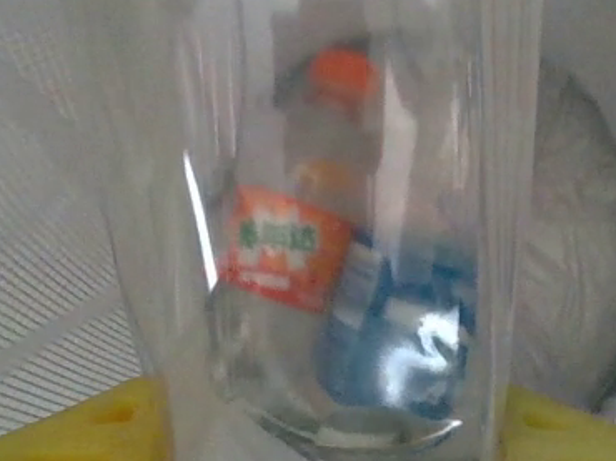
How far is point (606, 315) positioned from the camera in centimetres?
29.6

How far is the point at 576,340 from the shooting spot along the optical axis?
29.9 centimetres

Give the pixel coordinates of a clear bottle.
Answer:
[327,35]

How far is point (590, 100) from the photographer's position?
286 mm

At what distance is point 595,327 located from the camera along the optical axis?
29.7 centimetres

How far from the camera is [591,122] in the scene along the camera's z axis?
28.9cm

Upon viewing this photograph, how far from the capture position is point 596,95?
28.2 cm

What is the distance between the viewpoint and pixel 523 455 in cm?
7.2

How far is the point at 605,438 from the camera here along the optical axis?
0.237ft
